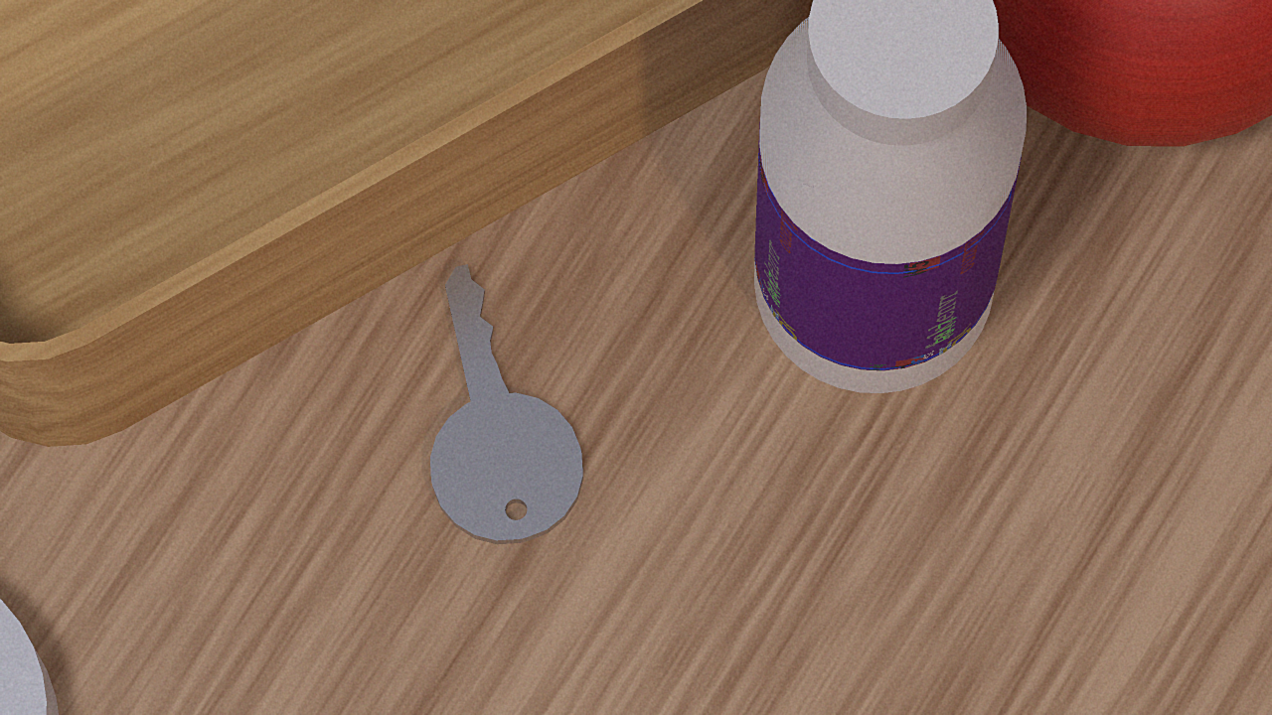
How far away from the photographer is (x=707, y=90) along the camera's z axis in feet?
2.968

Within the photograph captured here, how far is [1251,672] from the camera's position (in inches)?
34.60

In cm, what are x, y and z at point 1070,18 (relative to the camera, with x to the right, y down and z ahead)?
(7.5, -5.9, 84.9)

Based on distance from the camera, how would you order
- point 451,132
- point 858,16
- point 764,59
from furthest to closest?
point 764,59 > point 451,132 > point 858,16

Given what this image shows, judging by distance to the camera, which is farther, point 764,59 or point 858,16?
point 764,59

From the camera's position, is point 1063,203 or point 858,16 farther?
point 1063,203

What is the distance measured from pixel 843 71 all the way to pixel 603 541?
14.4 centimetres

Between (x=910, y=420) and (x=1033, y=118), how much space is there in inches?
2.47

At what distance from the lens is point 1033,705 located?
87.8 cm

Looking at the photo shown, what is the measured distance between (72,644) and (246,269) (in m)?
0.081

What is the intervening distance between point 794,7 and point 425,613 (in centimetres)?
12.9

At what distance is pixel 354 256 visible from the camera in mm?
878

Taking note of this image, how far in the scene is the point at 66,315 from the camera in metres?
0.897

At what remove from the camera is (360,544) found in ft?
2.911

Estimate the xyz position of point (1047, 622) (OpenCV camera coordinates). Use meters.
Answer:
(0.074, 0.048, 0.882)

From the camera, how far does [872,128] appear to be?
2.549ft

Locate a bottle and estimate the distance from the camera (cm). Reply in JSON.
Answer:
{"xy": [885, 188], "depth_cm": 79.5}

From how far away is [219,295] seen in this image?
856mm
